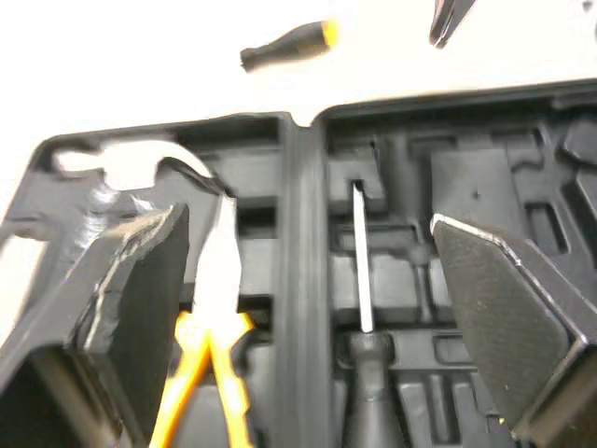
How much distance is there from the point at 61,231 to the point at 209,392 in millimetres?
135

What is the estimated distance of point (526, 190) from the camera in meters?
0.193

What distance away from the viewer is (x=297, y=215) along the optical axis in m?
0.189

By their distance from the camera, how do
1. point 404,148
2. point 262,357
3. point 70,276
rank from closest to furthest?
point 70,276 → point 262,357 → point 404,148

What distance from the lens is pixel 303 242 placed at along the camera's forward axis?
182 mm

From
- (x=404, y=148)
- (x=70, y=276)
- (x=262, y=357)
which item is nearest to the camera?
(x=70, y=276)

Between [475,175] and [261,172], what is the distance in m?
0.117

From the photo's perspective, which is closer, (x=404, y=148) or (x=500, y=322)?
(x=500, y=322)

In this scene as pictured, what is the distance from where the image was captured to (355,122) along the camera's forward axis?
220 millimetres

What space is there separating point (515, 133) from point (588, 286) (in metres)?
0.092

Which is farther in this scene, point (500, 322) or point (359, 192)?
point (359, 192)

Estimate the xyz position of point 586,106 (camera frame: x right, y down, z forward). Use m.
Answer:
(0.160, -0.064, 0.200)

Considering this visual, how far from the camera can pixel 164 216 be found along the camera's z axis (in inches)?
3.37

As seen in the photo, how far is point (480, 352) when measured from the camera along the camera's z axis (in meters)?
0.078

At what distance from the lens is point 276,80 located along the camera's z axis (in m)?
0.282

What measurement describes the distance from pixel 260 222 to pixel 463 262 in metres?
0.139

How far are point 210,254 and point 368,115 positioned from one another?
0.120m

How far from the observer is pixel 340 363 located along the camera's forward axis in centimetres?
16.5

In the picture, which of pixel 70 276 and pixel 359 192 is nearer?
pixel 70 276

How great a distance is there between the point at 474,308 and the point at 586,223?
141 millimetres

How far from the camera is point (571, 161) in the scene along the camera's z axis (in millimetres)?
195

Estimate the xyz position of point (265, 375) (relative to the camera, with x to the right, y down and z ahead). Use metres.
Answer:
(-0.014, 0.067, 0.162)

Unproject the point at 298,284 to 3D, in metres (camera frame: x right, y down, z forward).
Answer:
(0.001, 0.029, 0.173)
